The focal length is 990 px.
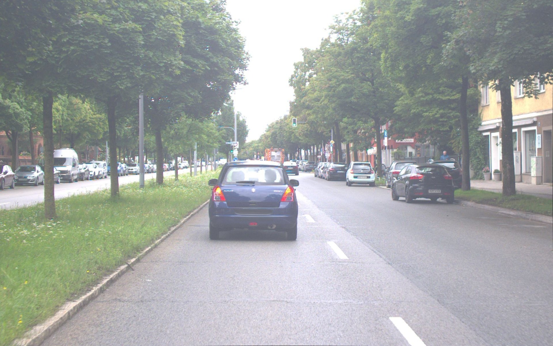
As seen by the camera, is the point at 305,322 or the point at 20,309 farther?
the point at 305,322

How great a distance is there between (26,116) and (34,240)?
158 ft

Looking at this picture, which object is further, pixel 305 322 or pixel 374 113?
pixel 374 113

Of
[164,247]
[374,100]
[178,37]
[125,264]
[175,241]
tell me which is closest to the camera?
[125,264]

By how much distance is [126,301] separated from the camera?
10491mm

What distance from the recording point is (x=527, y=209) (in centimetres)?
2797

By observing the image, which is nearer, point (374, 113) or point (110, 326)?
point (110, 326)

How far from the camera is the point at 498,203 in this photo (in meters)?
31.7

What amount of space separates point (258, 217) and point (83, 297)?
7.72m

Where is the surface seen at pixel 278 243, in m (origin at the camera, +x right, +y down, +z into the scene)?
(0.07, 1.33, 17.74)

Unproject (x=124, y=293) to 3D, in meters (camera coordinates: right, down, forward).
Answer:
(-1.69, 1.38, 11.13)

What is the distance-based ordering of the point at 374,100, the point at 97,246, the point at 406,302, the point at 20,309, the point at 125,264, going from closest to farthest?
1. the point at 20,309
2. the point at 406,302
3. the point at 125,264
4. the point at 97,246
5. the point at 374,100

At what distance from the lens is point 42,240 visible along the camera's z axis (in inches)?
602

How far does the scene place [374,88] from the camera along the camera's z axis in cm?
6520

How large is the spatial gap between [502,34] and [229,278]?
50.4 ft

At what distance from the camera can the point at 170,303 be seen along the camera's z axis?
34.6ft

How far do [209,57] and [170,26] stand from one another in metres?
7.75

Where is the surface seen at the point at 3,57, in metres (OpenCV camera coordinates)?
(-3.70, -1.51, 13.46)

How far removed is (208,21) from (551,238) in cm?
1160

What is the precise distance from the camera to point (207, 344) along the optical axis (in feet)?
27.2

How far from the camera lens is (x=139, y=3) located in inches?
760

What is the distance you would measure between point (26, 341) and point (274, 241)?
1040 cm

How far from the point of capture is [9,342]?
729 cm
